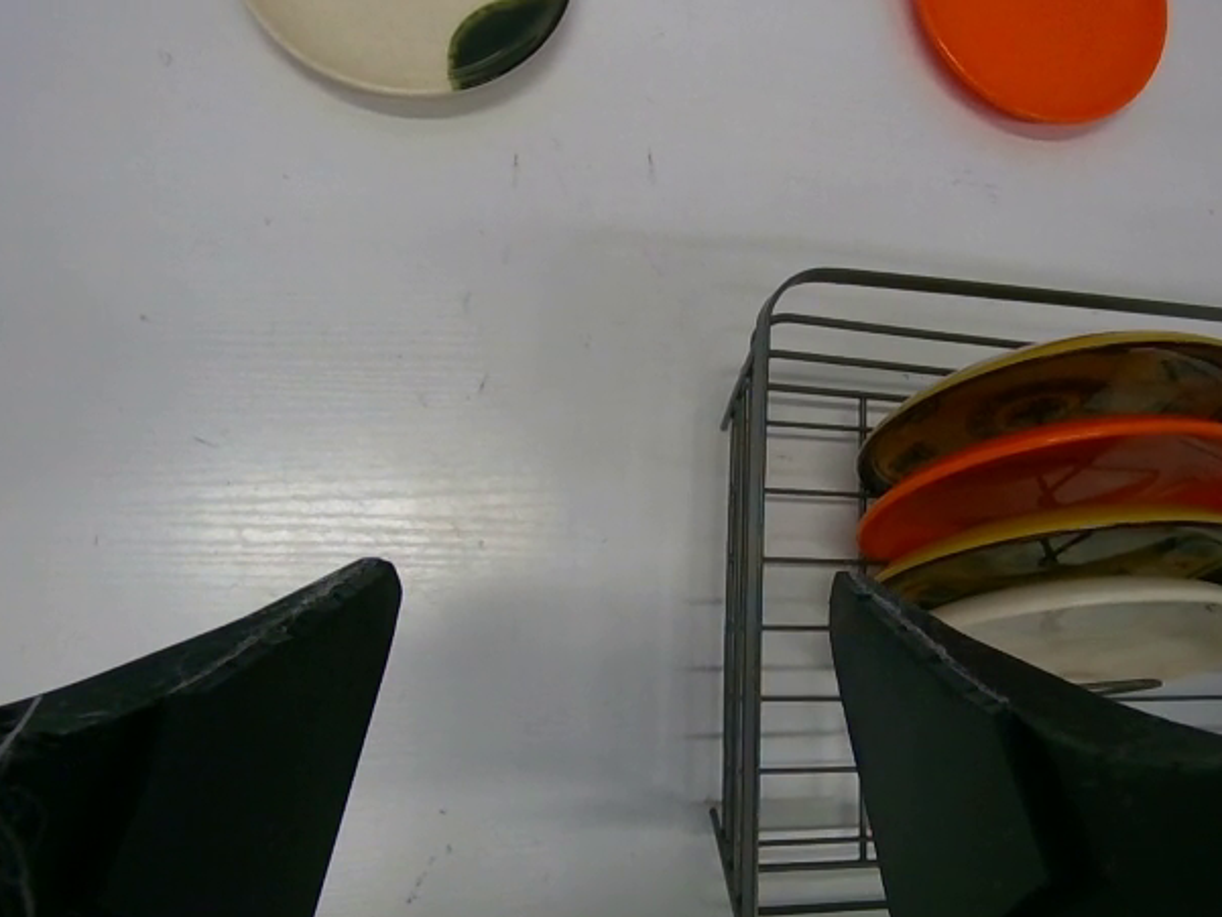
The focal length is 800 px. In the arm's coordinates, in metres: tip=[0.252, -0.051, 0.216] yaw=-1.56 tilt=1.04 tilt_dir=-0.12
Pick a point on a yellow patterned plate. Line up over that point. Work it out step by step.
Yellow patterned plate: at (1109, 375)
Going straight down, the gripper lands at: (528, 600)
Error right in the image ≈ 0.181 m
Error up in the image ≈ 0.074 m
Image right, in the arm's axes = (cos(yaw), sin(yaw)) = (cos(-1.56), sin(-1.56)) = (0.011, -1.000)
Image up, in the arm's axes = (-sin(yaw), cos(yaw)) = (1.000, 0.011)
Move = error right · image right + error up · image up = 0.181 · (0.011, -1.000) + 0.074 · (1.000, 0.011) = (0.076, -0.180) m
New position = tip + move = (0.252, -0.051) + (0.076, -0.180) = (0.328, -0.231) m
Length of the move = √(0.076² + (-0.180)²) = 0.195 m
Lined up before moving (within 0.02 m)? 0.195 ≥ 0.02, so no
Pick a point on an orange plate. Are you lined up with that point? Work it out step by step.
Orange plate: at (1212, 466)
Going straight down, the gripper lands at: (528, 600)
Error right in the image ≈ 0.221 m
Error up in the image ≈ 0.046 m
Image right, in the arm's axes = (cos(yaw), sin(yaw)) = (cos(-1.56), sin(-1.56)) = (0.011, -1.000)
Image up, in the arm's axes = (-sin(yaw), cos(yaw)) = (1.000, 0.011)
Move = error right · image right + error up · image up = 0.221 · (0.011, -1.000) + 0.046 · (1.000, 0.011) = (0.048, -0.220) m
New position = tip + move = (0.252, -0.051) + (0.048, -0.220) = (0.300, -0.271) m
Length of the move = √(0.048² + (-0.220)²) = 0.225 m
Lined up (within 0.02 m)? 0.225 ≥ 0.02, so no
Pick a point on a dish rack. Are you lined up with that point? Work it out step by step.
Dish rack: at (824, 375)
Going straight down, the gripper lands at: (528, 600)
Error right in the image ≈ 0.138 m
Error up in the image ≈ 0.109 m
Image right, in the arm's axes = (cos(yaw), sin(yaw)) = (cos(-1.56), sin(-1.56)) = (0.011, -1.000)
Image up, in the arm's axes = (-sin(yaw), cos(yaw)) = (1.000, 0.011)
Move = error right · image right + error up · image up = 0.138 · (0.011, -1.000) + 0.109 · (1.000, 0.011) = (0.111, -0.137) m
New position = tip + move = (0.252, -0.051) + (0.111, -0.137) = (0.363, -0.188) m
Length of the move = √(0.111² + (-0.137)²) = 0.176 m
Lined up (within 0.02 m)? 0.176 ≥ 0.02, so no
